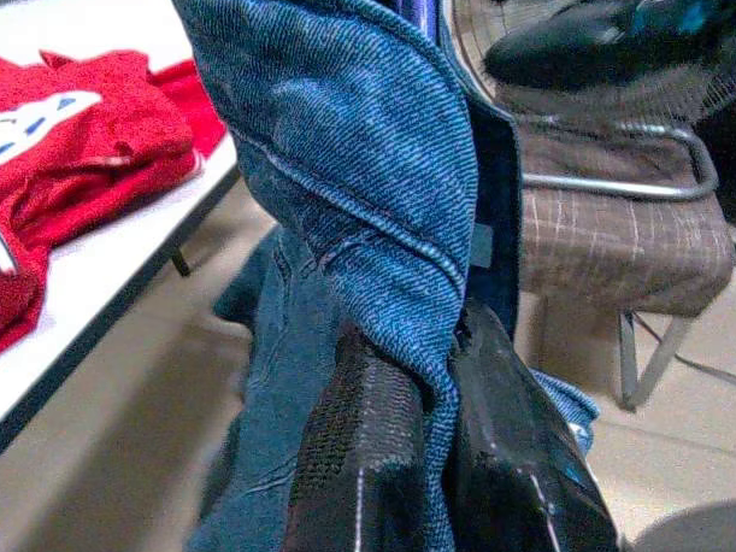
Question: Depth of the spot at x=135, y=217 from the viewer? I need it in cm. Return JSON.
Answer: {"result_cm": 35.3}

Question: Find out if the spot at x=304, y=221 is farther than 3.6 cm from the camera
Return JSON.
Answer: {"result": true}

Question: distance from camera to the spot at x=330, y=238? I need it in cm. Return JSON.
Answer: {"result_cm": 7.7}

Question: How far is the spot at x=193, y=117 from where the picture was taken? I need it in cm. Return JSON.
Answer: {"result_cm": 44.7}

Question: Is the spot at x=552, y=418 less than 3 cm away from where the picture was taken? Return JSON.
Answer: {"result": false}

